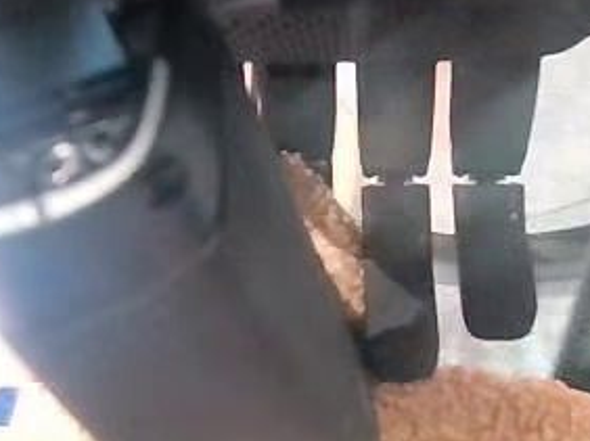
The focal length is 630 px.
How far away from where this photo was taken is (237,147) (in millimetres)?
58

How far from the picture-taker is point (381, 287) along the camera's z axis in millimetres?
105

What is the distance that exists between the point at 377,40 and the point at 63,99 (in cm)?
3.9

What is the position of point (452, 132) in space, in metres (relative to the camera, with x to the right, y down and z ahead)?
(0.028, -0.016, 0.110)

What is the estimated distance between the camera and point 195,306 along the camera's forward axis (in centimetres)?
5.6

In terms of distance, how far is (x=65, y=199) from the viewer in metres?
0.048

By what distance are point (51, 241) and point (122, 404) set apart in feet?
0.066

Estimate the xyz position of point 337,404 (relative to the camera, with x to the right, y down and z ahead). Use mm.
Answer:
(5, 23, 77)

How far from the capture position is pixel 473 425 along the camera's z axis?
0.352 ft

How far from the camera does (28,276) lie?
0.050 metres

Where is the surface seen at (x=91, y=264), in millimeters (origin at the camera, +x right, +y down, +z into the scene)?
(-16, 3, 50)

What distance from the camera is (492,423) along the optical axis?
0.108 meters

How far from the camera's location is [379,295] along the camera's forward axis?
104 millimetres

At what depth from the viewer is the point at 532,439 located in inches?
4.26
